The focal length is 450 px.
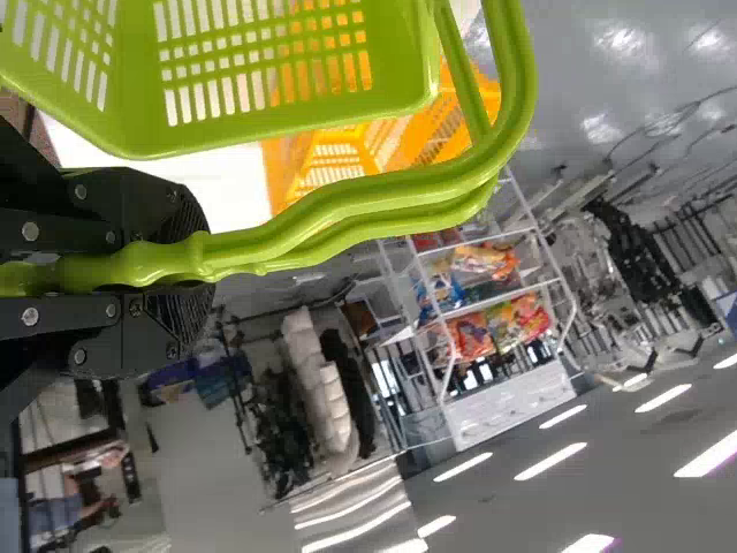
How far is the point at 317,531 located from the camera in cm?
364.7

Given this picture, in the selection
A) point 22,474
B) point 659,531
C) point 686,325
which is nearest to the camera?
point 22,474

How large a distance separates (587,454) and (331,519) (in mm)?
3999

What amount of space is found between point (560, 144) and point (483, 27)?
156.5 cm

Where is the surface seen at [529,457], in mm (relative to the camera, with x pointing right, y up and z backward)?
(2539, -2924, -7069)

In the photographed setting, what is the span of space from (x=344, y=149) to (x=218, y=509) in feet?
15.643

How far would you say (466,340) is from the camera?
205.3cm

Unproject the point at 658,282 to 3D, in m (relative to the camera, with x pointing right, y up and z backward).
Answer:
(2.642, -0.097, -4.079)

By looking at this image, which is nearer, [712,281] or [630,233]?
[630,233]

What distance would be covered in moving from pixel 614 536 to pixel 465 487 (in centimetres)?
341.6

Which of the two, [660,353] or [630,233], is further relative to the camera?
[630,233]

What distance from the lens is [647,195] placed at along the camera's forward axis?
17.250 feet

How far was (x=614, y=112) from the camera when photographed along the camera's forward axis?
114.21 inches

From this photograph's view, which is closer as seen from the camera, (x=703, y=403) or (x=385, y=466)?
(x=385, y=466)

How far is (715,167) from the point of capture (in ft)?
17.183

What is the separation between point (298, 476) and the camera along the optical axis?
10.695ft

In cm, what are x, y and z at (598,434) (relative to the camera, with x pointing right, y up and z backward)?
(345.2, -243.8, -671.6)

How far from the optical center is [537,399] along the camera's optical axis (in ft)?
6.904

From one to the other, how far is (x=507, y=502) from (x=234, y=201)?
18.822 ft

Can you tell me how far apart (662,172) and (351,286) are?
11.104ft

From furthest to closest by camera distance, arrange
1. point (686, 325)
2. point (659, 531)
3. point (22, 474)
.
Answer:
1. point (686, 325)
2. point (659, 531)
3. point (22, 474)

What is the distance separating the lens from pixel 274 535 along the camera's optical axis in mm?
4577

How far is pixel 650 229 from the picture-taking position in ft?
22.222
